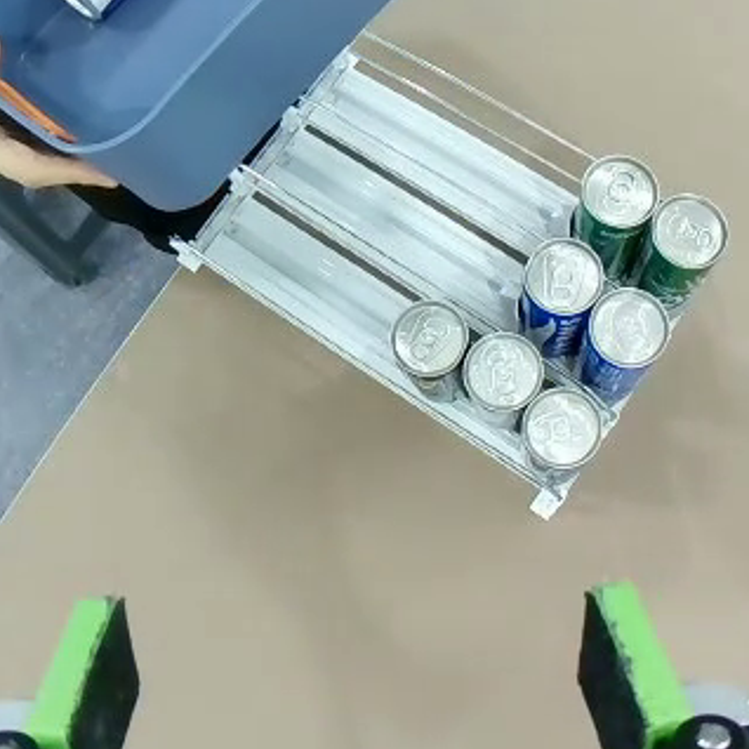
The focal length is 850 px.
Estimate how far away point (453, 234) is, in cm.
68.9
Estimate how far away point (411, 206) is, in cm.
70.0
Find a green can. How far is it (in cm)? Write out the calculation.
Pixel: (620, 189)
Edges: (578, 208), (646, 228)
Size in the image = √((646 - 578)² + (228 - 208)²) = 71 px
Actual size ≈ 4.7 cm
Distance = focal length · actual size / size in the image = 850 · 4.7 / 71 = 56.3 cm
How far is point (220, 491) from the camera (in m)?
0.681
